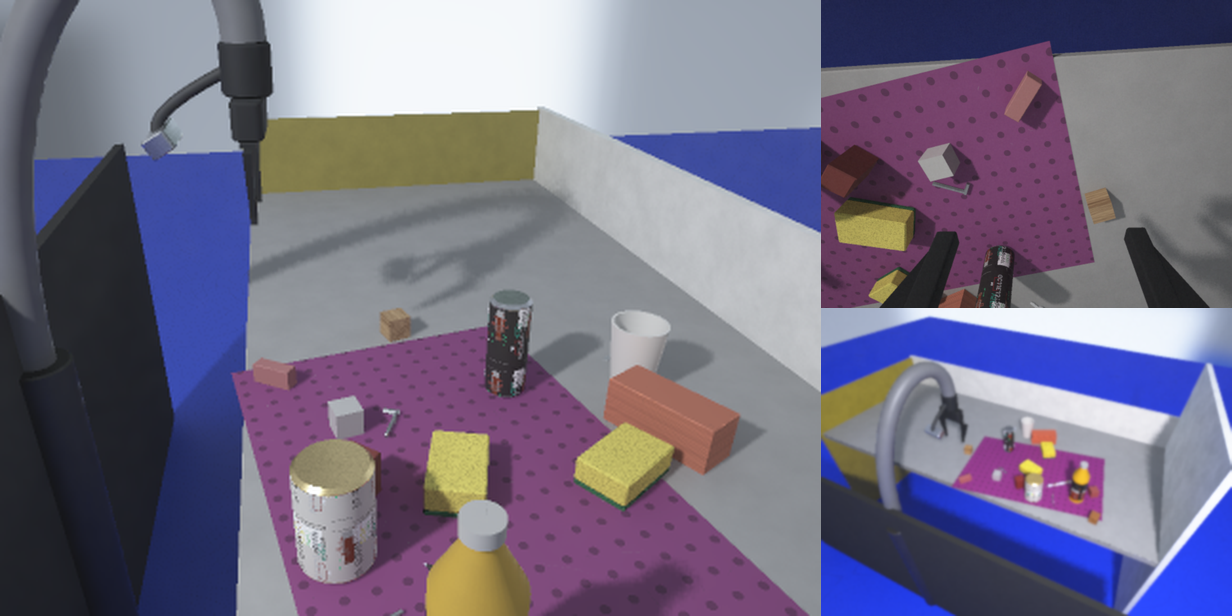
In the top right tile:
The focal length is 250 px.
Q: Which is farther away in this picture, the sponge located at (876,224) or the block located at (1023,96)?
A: sponge
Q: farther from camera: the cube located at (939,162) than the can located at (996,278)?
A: no
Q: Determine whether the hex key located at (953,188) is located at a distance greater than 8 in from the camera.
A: yes
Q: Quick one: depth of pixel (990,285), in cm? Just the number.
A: 38.7
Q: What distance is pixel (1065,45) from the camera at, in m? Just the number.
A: 0.888
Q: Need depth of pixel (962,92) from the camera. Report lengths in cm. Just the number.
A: 31.9
